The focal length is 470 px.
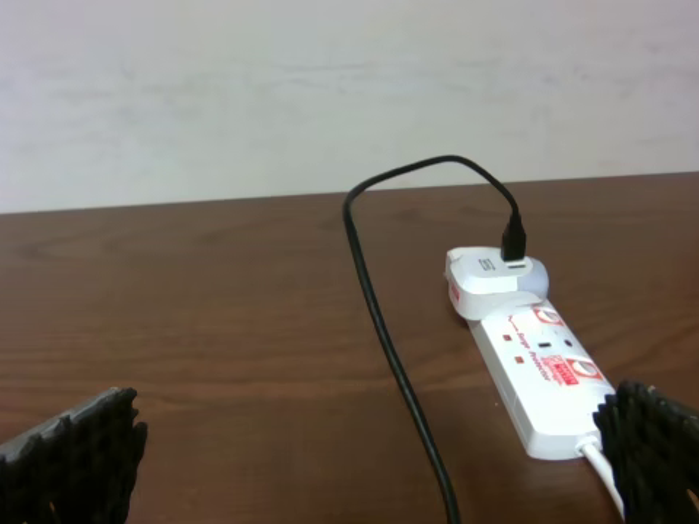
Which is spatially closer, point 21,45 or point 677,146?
point 21,45

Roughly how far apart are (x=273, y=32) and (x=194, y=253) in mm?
259

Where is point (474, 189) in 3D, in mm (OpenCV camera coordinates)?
(161, -93, 605)

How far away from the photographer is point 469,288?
14.10 inches

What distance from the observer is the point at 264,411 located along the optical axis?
12.29 inches

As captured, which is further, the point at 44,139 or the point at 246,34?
the point at 44,139

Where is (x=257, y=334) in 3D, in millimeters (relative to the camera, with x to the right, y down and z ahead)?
(-74, 58, 381)

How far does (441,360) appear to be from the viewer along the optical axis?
0.343 m

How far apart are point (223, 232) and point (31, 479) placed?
0.487m

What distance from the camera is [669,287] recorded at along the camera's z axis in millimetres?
412

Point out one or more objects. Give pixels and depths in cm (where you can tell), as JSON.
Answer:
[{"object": "black cable", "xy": [393, 366]}, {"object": "pale wall", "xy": [337, 88], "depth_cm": 55.7}]

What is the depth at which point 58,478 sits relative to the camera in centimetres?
7.0

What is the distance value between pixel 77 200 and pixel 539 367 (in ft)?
1.900

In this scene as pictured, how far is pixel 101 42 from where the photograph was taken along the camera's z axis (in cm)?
51.6

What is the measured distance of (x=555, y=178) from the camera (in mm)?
635

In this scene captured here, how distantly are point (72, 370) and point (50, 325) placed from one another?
0.074m

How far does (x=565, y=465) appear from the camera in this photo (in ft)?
0.873

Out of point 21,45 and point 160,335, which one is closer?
point 160,335
